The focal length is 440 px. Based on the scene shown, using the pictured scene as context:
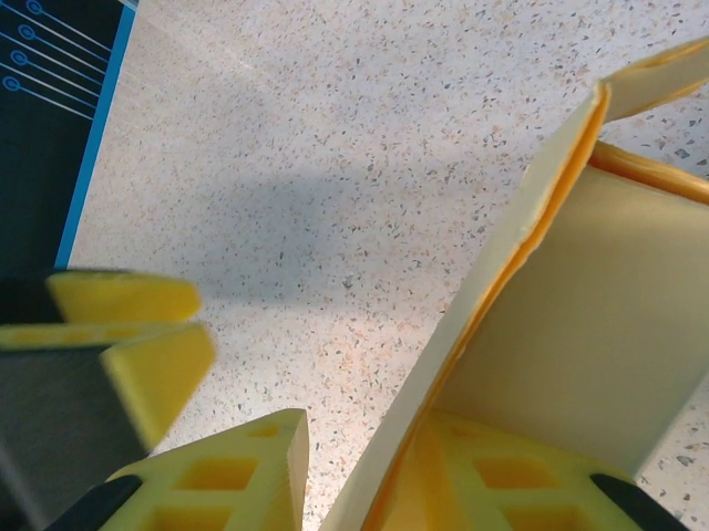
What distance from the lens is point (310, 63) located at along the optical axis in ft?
1.065

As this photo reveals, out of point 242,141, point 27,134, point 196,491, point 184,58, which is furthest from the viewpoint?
point 27,134

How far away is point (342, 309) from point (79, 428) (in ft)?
0.505

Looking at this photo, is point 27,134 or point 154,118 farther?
point 27,134

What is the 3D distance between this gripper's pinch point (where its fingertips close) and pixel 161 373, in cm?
7.1

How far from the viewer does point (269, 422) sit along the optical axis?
0.084 meters

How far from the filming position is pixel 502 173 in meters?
0.212

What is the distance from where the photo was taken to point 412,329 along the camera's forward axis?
0.733 feet

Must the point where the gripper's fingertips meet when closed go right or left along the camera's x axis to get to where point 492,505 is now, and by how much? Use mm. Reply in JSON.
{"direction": "right", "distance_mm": 17}

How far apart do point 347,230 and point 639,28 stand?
0.563 ft

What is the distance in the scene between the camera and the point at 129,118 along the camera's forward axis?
0.521 metres

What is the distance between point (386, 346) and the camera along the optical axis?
23.0 cm

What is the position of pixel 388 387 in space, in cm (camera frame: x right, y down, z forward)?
(1.7, 6.1, 22.4)

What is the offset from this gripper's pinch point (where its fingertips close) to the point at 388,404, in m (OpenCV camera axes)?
(0.015, 0.034, 0.128)

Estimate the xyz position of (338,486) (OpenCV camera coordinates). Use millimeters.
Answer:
(-9, 115, 228)

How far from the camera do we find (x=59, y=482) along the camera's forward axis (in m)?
0.118

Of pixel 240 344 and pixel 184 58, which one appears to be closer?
pixel 240 344

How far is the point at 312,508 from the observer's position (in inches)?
9.27

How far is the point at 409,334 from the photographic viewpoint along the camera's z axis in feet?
0.733

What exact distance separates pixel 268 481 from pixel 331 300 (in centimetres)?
19.7

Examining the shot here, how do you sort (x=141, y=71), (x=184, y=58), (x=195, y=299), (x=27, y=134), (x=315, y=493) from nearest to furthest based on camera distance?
1. (x=195, y=299)
2. (x=315, y=493)
3. (x=184, y=58)
4. (x=141, y=71)
5. (x=27, y=134)

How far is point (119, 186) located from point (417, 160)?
15.55 inches

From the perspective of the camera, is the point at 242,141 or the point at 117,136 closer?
the point at 242,141

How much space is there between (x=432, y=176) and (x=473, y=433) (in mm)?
178

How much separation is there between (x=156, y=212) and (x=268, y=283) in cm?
19.4

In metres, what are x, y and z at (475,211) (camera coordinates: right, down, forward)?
(0.060, -0.029, 0.216)

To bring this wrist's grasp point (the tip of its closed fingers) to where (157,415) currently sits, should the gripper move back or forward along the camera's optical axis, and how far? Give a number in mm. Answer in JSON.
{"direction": "forward", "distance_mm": 35}
